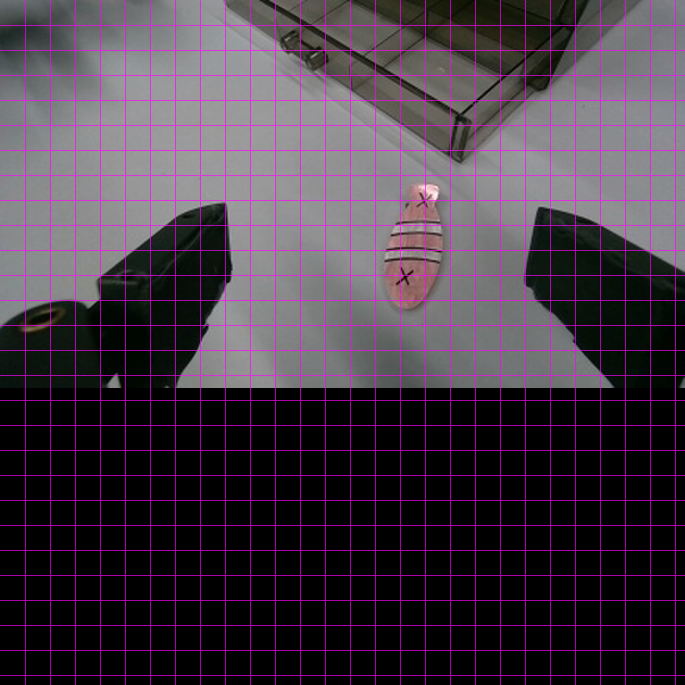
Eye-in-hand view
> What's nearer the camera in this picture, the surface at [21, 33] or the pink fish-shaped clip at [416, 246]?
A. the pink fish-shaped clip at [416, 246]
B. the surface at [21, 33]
A
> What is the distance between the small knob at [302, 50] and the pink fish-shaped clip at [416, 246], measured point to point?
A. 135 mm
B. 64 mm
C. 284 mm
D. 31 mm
A
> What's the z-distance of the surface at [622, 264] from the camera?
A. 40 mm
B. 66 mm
B
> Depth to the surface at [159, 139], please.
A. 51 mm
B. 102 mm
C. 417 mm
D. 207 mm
D
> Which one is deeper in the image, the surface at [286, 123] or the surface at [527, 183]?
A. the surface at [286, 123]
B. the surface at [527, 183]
A
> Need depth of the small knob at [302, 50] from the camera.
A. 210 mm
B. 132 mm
A
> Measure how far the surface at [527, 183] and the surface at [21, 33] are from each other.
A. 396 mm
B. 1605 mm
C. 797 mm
A
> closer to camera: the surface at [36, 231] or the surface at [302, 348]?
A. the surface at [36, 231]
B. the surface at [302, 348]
B
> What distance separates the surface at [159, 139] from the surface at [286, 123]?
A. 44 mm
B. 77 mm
B
